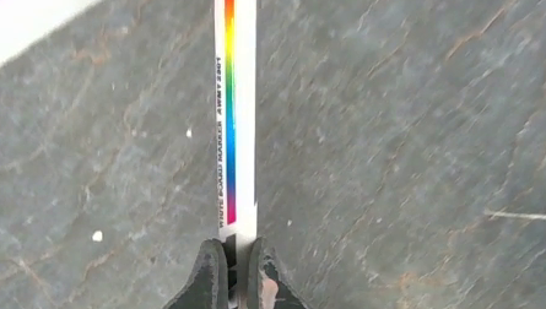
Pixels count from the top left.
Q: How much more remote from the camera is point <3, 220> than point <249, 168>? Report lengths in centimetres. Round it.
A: Roughly 24 centimeters farther from the camera.
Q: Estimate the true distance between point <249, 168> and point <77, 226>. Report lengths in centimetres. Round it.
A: Approximately 28 centimeters.
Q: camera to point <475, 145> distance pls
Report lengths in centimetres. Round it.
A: 39 centimeters or so.
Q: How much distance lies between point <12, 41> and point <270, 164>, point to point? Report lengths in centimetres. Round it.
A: approx 21 centimeters
